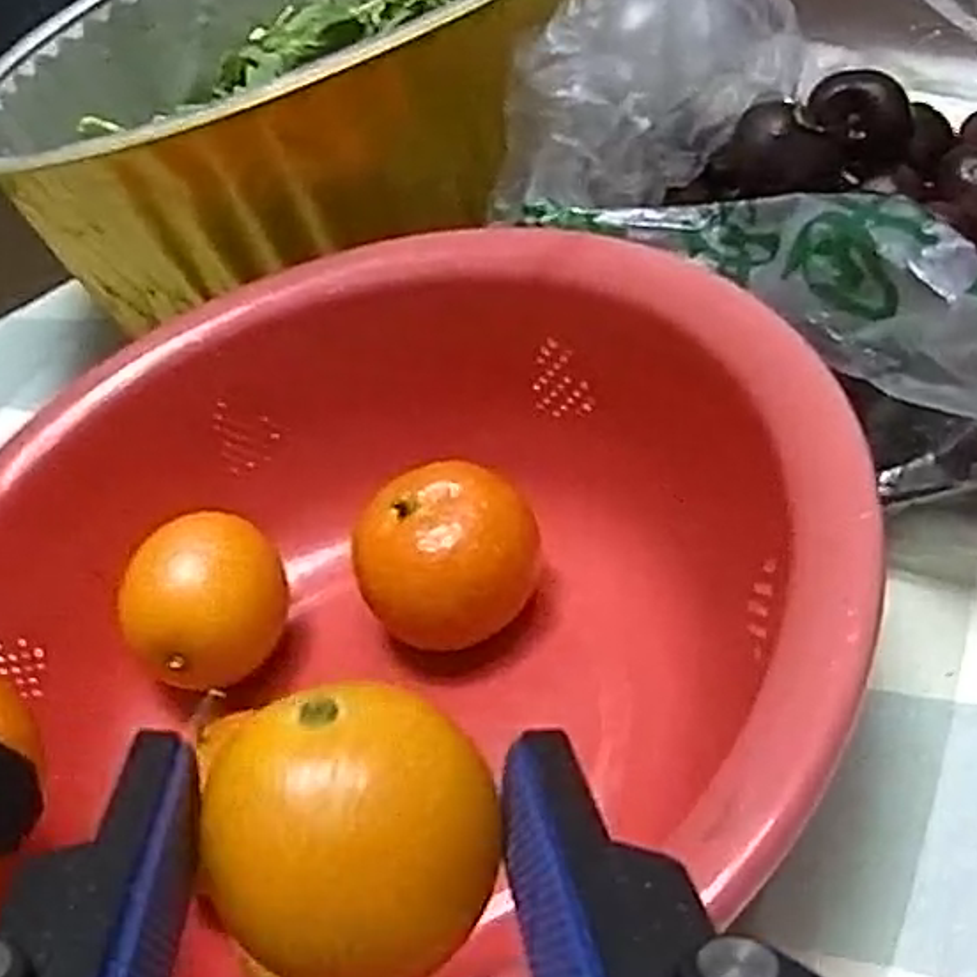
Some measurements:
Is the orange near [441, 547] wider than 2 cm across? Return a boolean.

True

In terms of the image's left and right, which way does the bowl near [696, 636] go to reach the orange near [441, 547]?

Left

